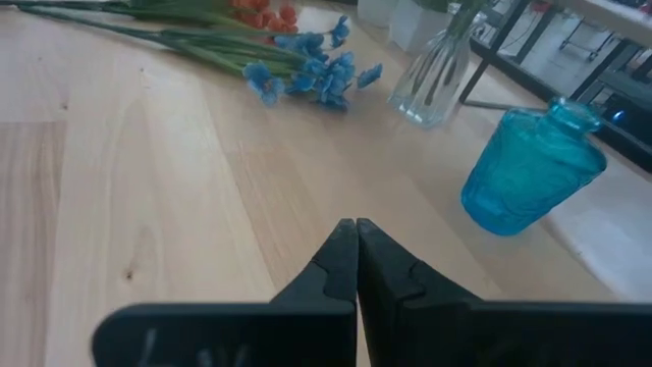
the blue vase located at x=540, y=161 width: 68 millimetres
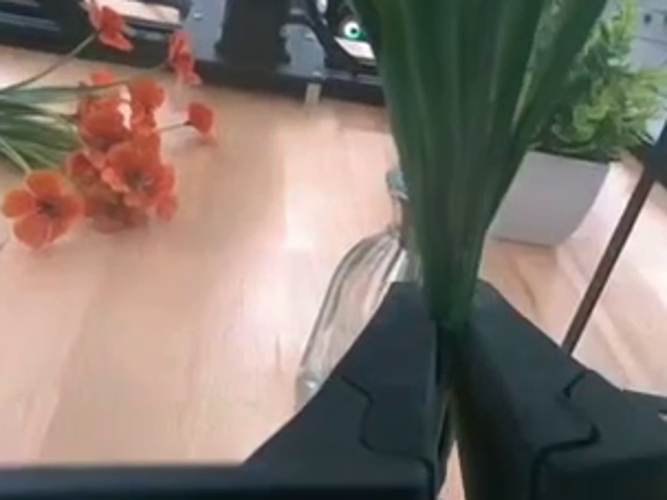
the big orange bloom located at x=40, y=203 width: 35 millimetres
